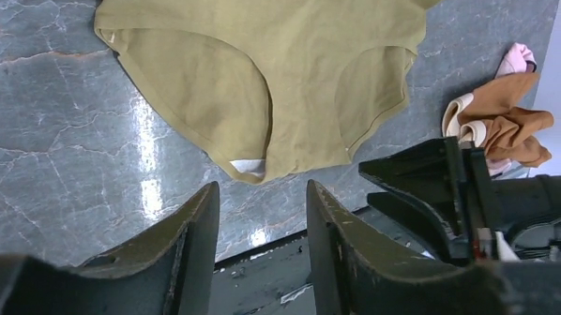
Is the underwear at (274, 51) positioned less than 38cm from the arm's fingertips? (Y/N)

Y

